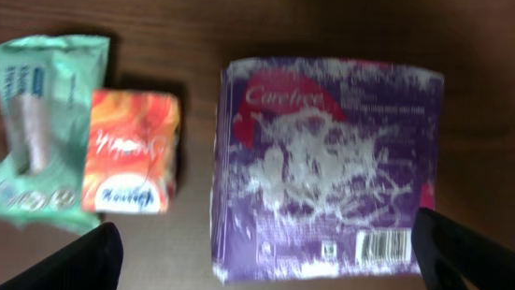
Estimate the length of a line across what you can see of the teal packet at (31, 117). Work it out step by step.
True size ≈ 11.0 cm
Endpoints: (26, 223), (36, 36)
Size in the image = √((36 − 26)² + (223 − 36)²) = 187 px
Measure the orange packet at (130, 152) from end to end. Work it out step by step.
True size ≈ 7.2 cm
Endpoints: (127, 212), (134, 91)
Size in the image = √((134 − 127)² + (212 − 91)²) = 121 px
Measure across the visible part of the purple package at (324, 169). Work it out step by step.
True size ≈ 11.8 cm
Endpoints: (317, 276), (333, 59)
Size in the image = √((333 − 317)² + (276 − 59)²) = 218 px
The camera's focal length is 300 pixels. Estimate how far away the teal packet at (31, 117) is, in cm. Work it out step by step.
Distance from the camera = focal length × true size ÷ size in the image = 300 × 11.0 ÷ 187 = 17.6 cm
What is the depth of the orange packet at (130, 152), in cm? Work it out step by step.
Distance from the camera = focal length × true size ÷ size in the image = 300 × 7.2 ÷ 121 = 17.9 cm
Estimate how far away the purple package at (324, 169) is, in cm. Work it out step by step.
Distance from the camera = focal length × true size ÷ size in the image = 300 × 11.8 ÷ 218 = 16.2 cm
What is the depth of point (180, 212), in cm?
21.1
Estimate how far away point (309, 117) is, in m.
0.159
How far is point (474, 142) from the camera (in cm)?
23.0
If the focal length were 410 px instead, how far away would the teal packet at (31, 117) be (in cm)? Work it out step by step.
Distance from the camera = focal length × true size ÷ size in the image = 410 × 11.0 ÷ 187 = 24.1 cm
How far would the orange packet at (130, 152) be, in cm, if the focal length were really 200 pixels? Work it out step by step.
Distance from the camera = focal length × true size ÷ size in the image = 200 × 7.2 ÷ 121 = 11.9 cm
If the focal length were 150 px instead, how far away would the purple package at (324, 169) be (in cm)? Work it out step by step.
Distance from the camera = focal length × true size ÷ size in the image = 150 × 11.8 ÷ 218 = 8.1 cm
